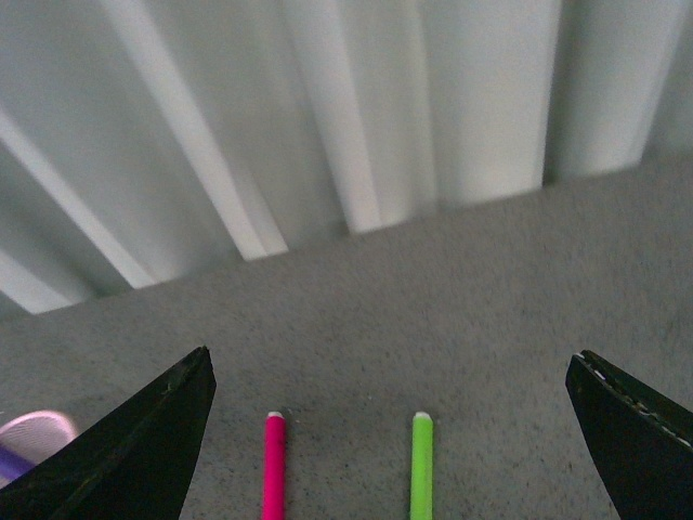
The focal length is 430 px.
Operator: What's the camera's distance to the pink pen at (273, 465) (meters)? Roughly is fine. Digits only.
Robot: 0.34
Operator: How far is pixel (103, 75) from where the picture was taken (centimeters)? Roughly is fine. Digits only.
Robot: 41
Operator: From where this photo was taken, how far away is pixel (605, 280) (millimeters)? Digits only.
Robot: 398
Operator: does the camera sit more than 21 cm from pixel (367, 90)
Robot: yes
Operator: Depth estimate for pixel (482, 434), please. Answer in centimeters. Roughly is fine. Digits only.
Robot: 33
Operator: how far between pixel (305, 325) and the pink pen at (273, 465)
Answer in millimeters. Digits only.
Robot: 145
